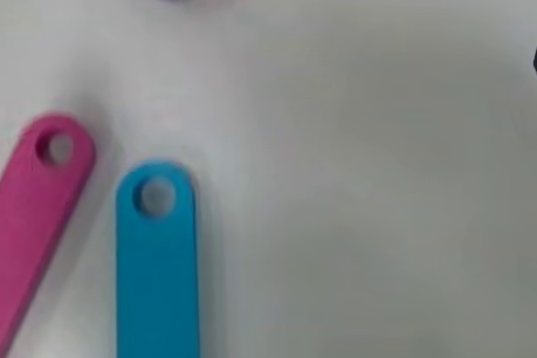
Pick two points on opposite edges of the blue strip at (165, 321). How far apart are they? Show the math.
Actual size ≈ 1.8 cm
Edge pixels: (117, 323), (198, 321)
Size in the image = √((198 − 117)² + (323 − 321)²) = 81 px
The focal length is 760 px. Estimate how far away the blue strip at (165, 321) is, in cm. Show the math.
Depth = focal length × actual size ÷ size in the image = 760 × 1.8 ÷ 81 = 16.9 cm
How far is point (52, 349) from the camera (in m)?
0.174
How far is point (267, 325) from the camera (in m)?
0.175
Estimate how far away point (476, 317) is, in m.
0.174
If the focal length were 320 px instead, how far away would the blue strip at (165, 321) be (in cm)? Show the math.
Depth = focal length × actual size ÷ size in the image = 320 × 1.8 ÷ 81 = 7.1 cm
